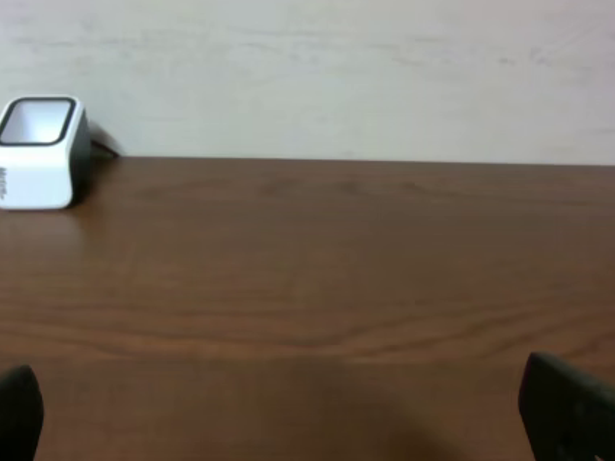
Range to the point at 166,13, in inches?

Around 20.4 in.

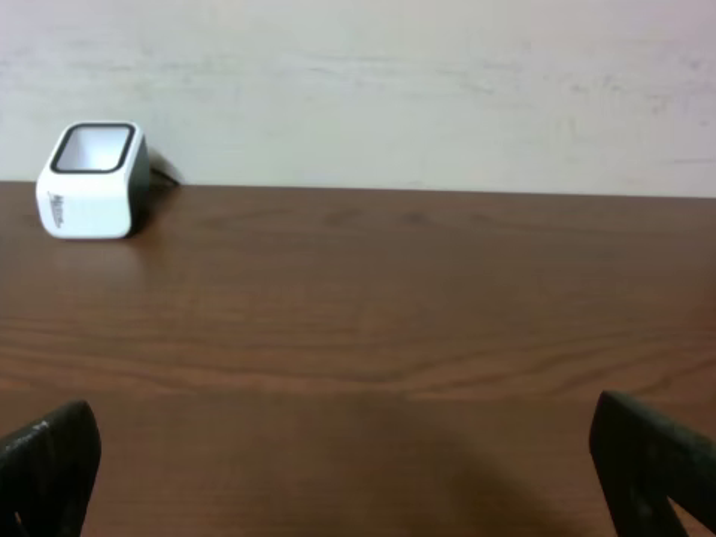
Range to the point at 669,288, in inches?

Around 17.7 in.

